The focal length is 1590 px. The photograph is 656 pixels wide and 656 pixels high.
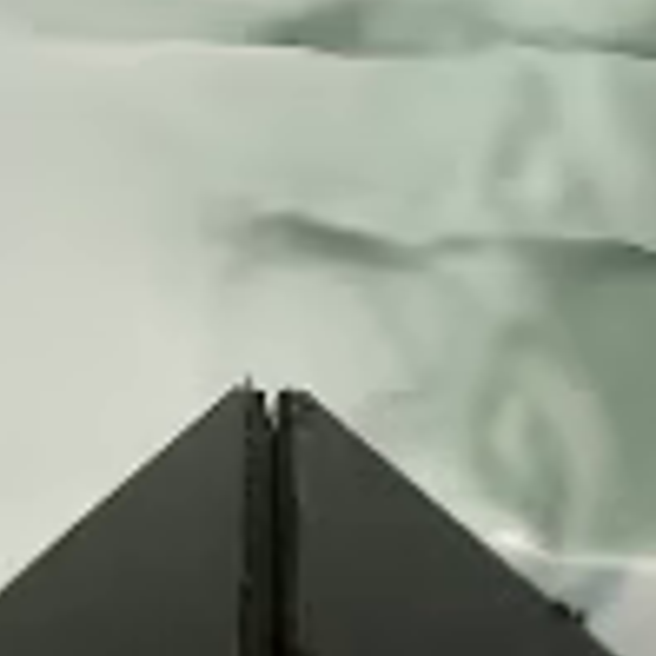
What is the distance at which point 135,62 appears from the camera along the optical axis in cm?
32.3

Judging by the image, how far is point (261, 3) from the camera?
337mm

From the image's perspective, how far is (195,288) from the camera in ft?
1.136

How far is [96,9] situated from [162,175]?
0.039 metres

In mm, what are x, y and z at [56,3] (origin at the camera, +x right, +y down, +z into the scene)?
(-53, -64, 308)

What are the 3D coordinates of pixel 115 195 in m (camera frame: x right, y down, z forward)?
(-0.044, -0.027, 0.327)

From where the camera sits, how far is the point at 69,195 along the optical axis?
0.320 m

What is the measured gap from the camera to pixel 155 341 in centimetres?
34.3

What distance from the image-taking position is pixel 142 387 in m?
0.345

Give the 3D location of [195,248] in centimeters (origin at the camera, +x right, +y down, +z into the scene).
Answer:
(-2.9, -1.7, 34.4)

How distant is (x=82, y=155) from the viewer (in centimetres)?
31.9

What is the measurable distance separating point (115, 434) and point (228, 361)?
0.099 feet

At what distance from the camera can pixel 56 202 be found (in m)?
0.318

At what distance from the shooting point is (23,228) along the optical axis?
315 millimetres

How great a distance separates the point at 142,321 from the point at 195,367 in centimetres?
1.8
